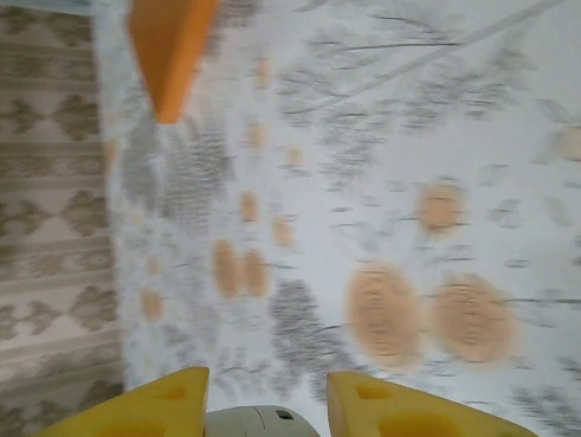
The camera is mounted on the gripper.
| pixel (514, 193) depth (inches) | 5.4 |
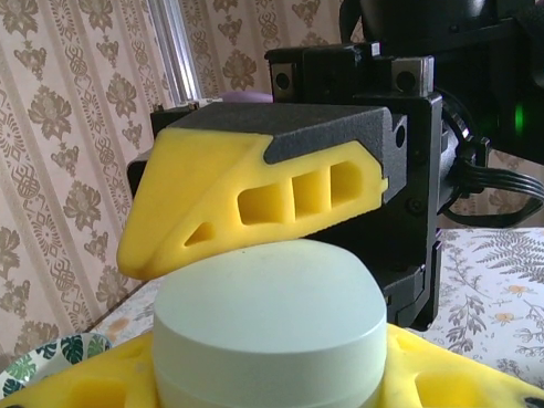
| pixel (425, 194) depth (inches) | 4.9 |
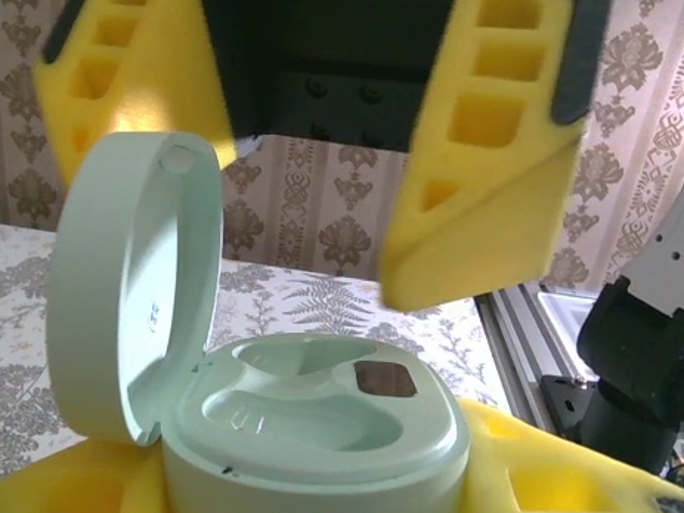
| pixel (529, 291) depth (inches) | 29.3 |
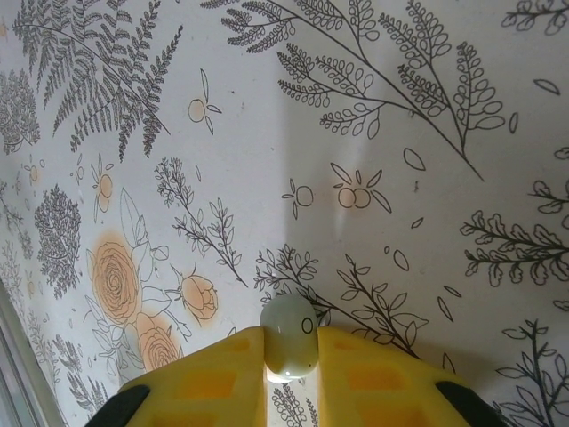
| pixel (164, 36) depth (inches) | 5.0 |
